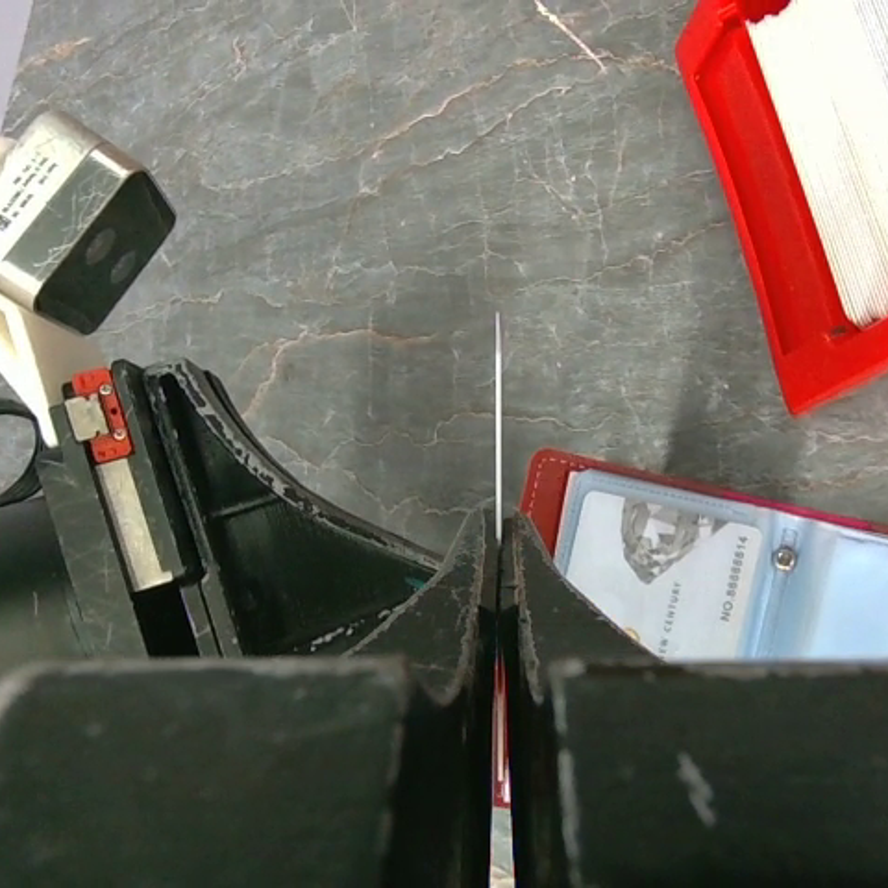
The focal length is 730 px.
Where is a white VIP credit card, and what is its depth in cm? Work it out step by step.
Pixel: (670, 572)
Edge pixels: (559, 552), (752, 596)
Apparent size = sqrt((752 - 559)**2 + (596 - 552)**2) = 198 px
Real size ~ 5.9 cm
Distance = focal length * real size / apparent size = 730 * 5.9 / 198 = 21.8 cm
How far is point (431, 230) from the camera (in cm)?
28.9
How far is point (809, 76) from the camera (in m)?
0.175
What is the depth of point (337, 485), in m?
0.293
